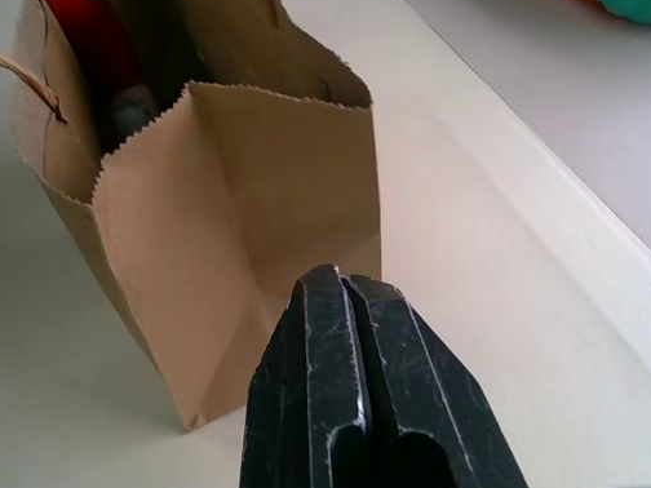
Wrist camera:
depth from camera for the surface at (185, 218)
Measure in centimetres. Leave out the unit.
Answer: 14.5
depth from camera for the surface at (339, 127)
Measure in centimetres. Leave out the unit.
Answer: 13.9
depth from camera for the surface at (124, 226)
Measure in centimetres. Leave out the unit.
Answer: 11.6
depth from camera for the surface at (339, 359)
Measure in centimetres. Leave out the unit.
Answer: 6.5
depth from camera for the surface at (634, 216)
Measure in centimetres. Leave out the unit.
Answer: 28.7
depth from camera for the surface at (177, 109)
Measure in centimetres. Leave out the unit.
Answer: 12.5
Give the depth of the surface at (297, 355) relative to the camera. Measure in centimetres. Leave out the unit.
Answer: 6.6
